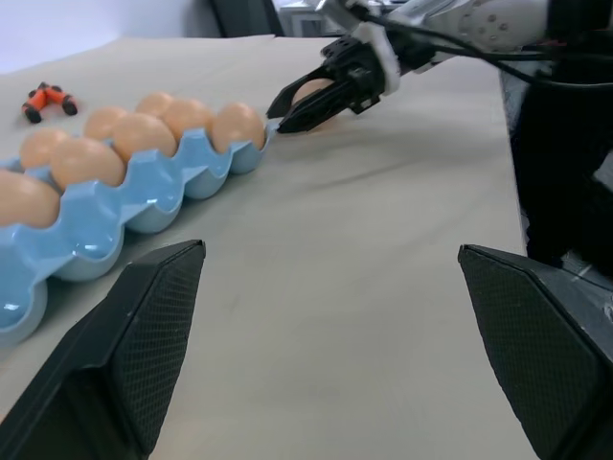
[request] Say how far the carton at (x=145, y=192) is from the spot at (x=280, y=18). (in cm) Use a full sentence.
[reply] The segment joining the carton at (x=145, y=192) and the spot at (x=280, y=18) has a length of 110.0 cm.
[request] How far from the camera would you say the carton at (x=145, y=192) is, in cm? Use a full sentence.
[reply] Relative to the camera, the carton at (x=145, y=192) sits at a depth of 21.9 cm.
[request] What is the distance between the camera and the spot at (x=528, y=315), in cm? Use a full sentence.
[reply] The depth of the spot at (x=528, y=315) is 7.2 cm.
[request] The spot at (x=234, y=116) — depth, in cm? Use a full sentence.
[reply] The spot at (x=234, y=116) is at a depth of 28.0 cm.
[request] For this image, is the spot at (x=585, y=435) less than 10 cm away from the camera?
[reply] Yes
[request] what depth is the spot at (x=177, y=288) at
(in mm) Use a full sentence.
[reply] The spot at (x=177, y=288) appears at a camera distance of 82 mm.
